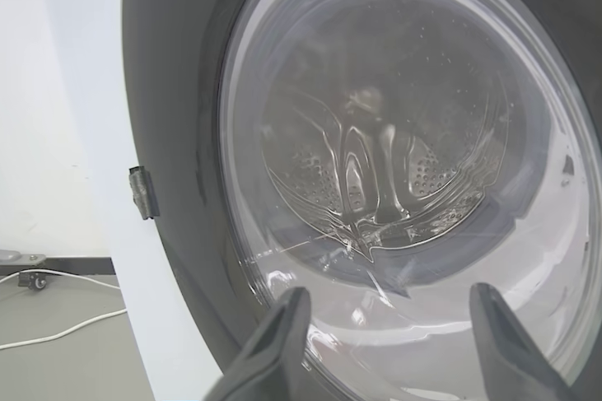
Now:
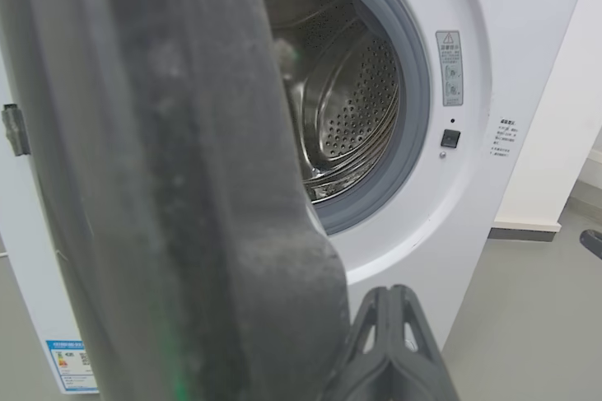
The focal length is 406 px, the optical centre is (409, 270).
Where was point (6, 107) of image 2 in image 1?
[132, 170]
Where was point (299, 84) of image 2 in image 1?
[389, 126]
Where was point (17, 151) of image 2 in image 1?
[145, 215]
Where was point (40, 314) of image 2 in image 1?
[158, 376]
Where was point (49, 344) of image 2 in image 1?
out of view
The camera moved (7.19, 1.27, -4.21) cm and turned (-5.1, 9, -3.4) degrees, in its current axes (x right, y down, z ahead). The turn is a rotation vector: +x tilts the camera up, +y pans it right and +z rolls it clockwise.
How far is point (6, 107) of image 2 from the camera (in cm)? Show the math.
Match in image 1: (132, 170)
Lens distortion: too large to triangulate
Estimated depth ≈ 35.6 cm
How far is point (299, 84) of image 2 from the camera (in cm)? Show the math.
Match in image 1: (389, 126)
Lens distortion: small
Corrected for the turn = (389, 126) rotated by (5.1, -9, 3.4) degrees = (332, 78)
Shift in x = 332 - 299 = 33 px
Pixels from centre = 332 - 409 = -77 px
Depth = (focal length * move right - pixels from centre * move ahead) / shift = (406 * 7.19 - (-77) * (-4.21)) / 33 = (2919.14 - 324.17) / 33 = 2594.97 / 33 = 78.6 cm
